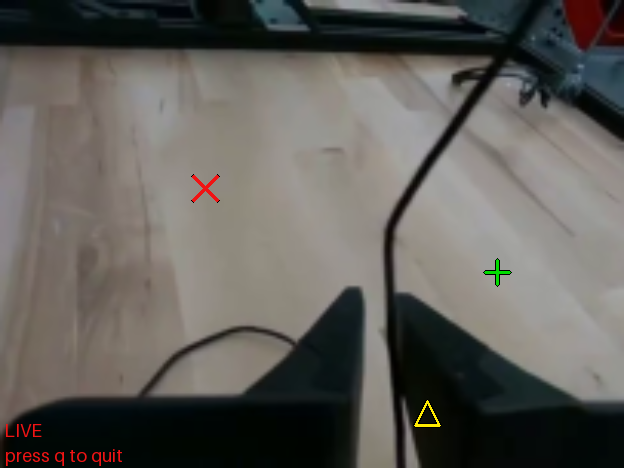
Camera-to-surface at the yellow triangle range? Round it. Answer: I'd estimate 8 centimetres.
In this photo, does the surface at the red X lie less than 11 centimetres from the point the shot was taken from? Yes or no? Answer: no
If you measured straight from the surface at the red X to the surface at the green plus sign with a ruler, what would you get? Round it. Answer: Estimated: 19 centimetres.
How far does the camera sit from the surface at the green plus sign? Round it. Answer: I'd say 25 centimetres.
